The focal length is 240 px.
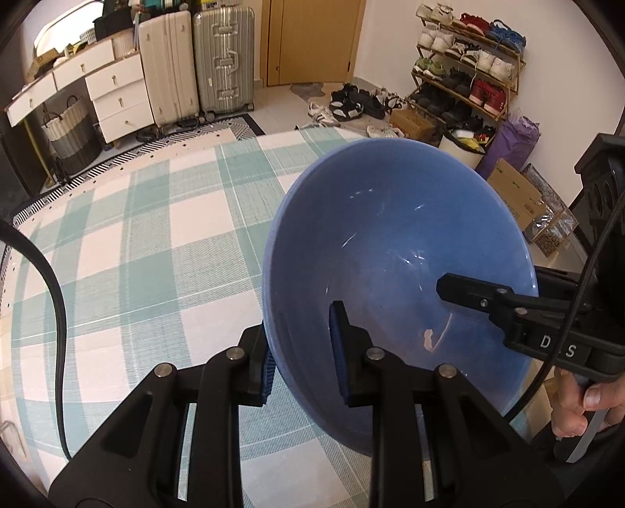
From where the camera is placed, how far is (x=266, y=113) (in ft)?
6.43

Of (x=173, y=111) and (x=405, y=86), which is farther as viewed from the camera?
(x=405, y=86)

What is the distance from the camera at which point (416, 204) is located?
0.574ft

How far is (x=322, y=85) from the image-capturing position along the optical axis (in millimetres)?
2655

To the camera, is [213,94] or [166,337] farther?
[213,94]

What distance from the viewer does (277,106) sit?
6.773 feet

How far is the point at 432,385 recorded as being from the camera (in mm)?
59

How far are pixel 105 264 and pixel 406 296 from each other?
1.280 ft

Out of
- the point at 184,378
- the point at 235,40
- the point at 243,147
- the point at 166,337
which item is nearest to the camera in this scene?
the point at 184,378

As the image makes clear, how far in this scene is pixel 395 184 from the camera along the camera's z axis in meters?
0.17

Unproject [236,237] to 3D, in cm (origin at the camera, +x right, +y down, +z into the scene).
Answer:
(-9.7, 0.1, 32.7)

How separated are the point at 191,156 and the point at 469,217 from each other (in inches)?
18.29

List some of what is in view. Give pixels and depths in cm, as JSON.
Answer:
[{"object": "blue bowl", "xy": [395, 250], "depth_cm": 18.7}, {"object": "checked worktop", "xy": [149, 235], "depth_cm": 30.0}]

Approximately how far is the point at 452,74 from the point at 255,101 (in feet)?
6.58

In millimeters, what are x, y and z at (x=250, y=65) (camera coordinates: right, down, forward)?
(-485, -1526, 1653)

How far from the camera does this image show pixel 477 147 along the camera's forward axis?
50.87 inches

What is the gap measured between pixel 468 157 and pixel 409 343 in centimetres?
169.9

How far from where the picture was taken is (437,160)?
0.506 feet
